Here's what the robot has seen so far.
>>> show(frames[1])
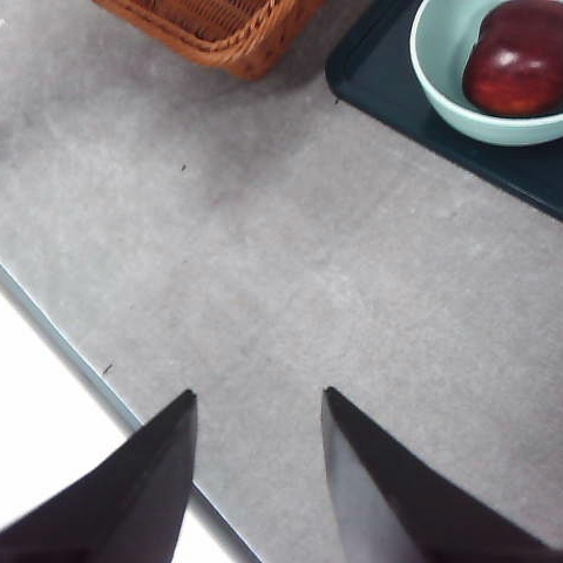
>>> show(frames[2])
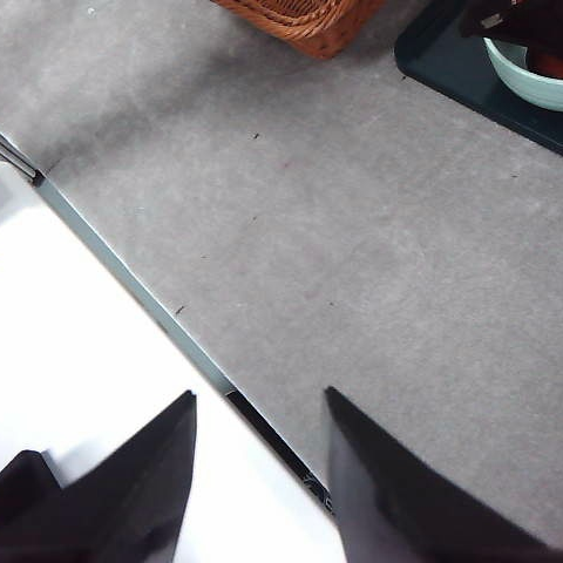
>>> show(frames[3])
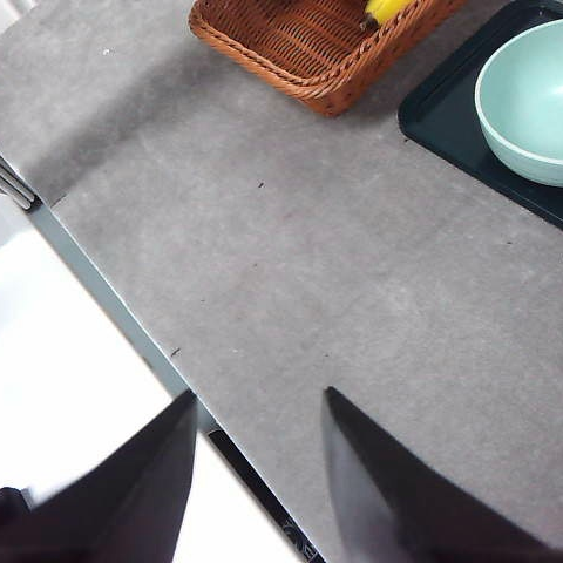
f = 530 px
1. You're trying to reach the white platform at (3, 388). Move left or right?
Left for the white platform at (3, 388).
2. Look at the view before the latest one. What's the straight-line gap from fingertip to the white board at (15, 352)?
That's about 14.8 inches.
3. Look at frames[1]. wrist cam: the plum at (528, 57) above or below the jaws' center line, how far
That's 3.2 inches up, gripper frame.
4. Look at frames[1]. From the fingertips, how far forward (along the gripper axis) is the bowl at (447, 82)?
About 9.6 inches, forward only.
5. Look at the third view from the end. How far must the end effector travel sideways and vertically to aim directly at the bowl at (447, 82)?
The offset is 4.6 inches right and 2.6 inches up.
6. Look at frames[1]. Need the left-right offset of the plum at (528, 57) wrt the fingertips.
Close to 5.5 inches right.
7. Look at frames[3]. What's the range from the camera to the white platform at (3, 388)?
The depth is 17.0 inches.
